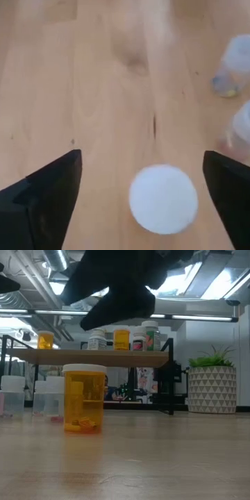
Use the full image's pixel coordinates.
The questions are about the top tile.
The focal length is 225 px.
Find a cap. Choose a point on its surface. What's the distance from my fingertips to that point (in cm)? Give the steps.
Where the fingertips would meet: pixel (142, 162), depth: about 10.9 cm
Cap: pixel (163, 198), depth: about 14.6 cm
Forward = object depth - fingertip depth = 14.6 - 10.9 = 3.7 cm
Right of the fingertips: about 1.7 cm
Down from the fingertips: about 3.0 cm
Distance = sqrt(forward^2 + right^2 + down^2) = sqrt(3.7^2 + 1.7^2 + 3.0^2) = 5.1 cm
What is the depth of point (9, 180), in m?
0.227
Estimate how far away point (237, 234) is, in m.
0.081
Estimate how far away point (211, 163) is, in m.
0.099
